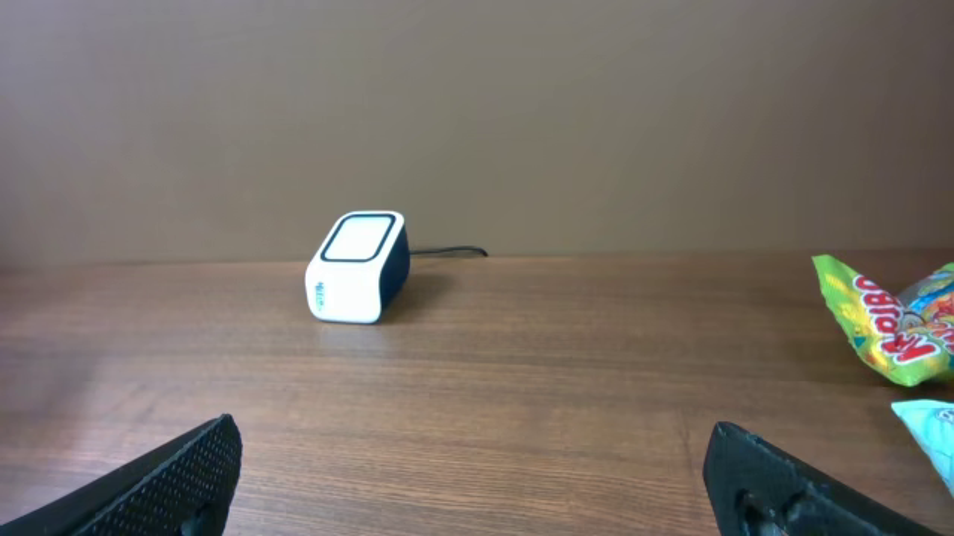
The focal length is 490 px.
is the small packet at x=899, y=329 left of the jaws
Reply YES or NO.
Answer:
NO
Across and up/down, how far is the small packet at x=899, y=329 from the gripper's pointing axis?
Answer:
right: 315 mm / down: 119 mm
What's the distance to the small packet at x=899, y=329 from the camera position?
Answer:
355 mm
